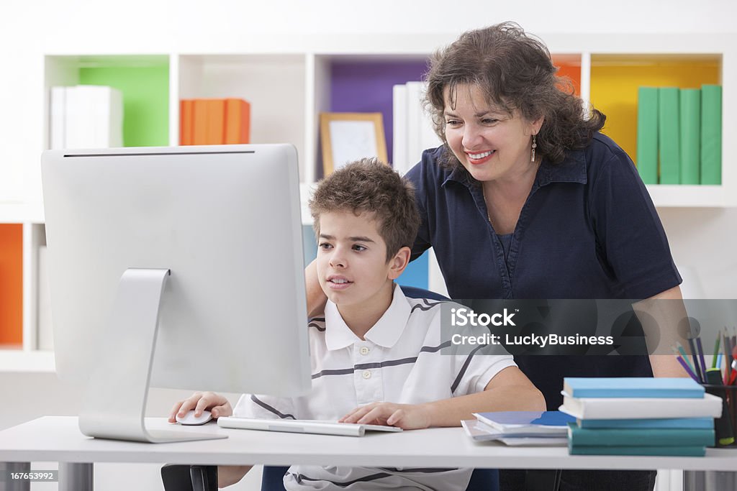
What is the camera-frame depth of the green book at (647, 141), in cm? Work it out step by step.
Edge pixels: (647, 86), (647, 184)
True span parallel to the image plane ≈ 24.7 cm
Apparent span = 184 - 86 = 98 px
Focal length ≈ 1800 px
Depth = focal length * true span / apparent span = 1800 * 24.7 / 98 = 453.7 cm
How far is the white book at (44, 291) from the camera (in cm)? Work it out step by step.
Edge pixels: (46, 246), (45, 350)
True span parallel to the image plane ≈ 28.4 cm
Apparent span = sqrt((46 - 45)^2 + (350 - 246)^2) = 104 px
Depth = focal length * true span / apparent span = 1800 * 28.4 / 104 = 491.5 cm
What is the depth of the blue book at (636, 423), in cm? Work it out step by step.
Edge pixels: (575, 423), (714, 423)
True span parallel to the image plane ≈ 22.4 cm
Apparent span = 714 - 575 = 139 px
Depth = focal length * true span / apparent span = 1800 * 22.4 / 139 = 290.1 cm
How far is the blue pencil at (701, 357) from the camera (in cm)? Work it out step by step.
Edge pixels: (697, 337), (704, 382)
True span parallel to the image plane ≈ 7.9 cm
Apparent span = sqrt((704 - 697)^2 + (382 - 337)^2) = 46 px
Depth = focal length * true span / apparent span = 1800 * 7.9 / 46 = 309.1 cm
